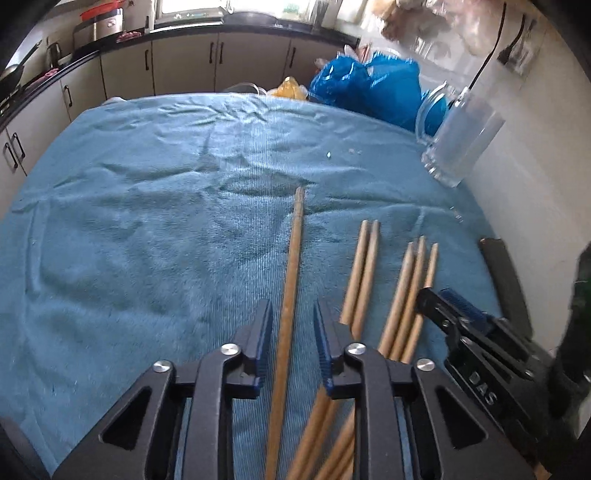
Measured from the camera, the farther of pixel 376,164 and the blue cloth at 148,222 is pixel 376,164.
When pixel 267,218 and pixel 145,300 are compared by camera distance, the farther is pixel 267,218.
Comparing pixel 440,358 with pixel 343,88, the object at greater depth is pixel 343,88.
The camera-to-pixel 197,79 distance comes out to 35.4 inches.
